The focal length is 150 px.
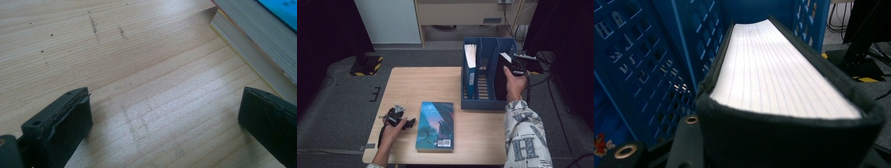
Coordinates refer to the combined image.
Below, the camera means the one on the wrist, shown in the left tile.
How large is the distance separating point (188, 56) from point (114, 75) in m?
0.059

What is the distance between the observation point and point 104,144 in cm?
9.0

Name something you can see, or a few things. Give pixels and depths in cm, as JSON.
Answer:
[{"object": "teal book", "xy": [255, 31], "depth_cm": 9.7}]

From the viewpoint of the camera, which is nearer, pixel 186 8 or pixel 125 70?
pixel 125 70

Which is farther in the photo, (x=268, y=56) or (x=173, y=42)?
(x=173, y=42)

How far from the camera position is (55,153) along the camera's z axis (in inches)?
2.22

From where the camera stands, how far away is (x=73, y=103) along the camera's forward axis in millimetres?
69

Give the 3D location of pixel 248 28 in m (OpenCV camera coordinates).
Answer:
(0.067, -0.037, 0.101)

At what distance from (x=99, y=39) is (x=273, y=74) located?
13.1 cm

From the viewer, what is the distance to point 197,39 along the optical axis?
125 mm

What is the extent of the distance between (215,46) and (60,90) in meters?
0.122

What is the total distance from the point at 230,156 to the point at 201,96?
0.039 meters

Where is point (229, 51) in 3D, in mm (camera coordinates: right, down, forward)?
(64, -26, 119)

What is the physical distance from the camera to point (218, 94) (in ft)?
0.339

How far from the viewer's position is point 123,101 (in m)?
0.101

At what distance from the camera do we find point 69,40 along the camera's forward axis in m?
0.125

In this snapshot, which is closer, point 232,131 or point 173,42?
point 232,131

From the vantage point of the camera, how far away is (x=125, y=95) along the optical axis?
0.340ft
